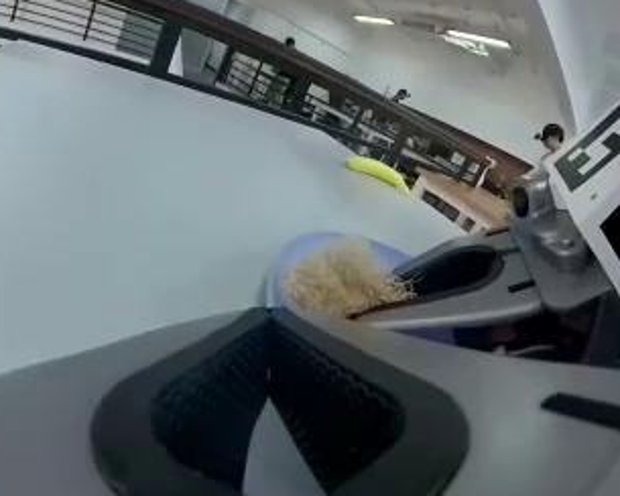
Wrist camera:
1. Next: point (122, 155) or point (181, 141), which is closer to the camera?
point (122, 155)
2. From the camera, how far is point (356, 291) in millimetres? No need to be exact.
approximately 185 mm
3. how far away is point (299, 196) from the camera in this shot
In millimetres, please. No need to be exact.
approximately 440 mm
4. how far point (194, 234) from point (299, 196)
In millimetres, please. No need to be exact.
approximately 213 mm
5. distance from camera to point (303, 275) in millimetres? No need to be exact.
approximately 180 mm
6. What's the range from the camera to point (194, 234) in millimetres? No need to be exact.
approximately 256 mm
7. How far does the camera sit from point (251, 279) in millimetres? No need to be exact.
approximately 248 mm
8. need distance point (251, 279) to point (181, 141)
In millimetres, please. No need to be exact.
approximately 270 mm
